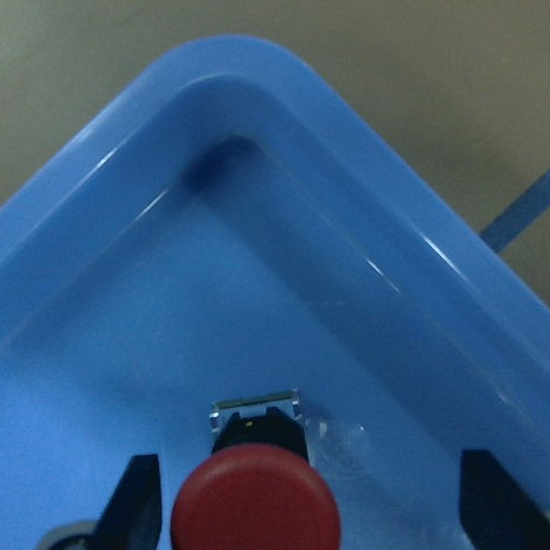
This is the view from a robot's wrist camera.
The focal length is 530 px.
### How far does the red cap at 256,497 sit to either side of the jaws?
1.4 cm left

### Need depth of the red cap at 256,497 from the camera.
11.6 cm

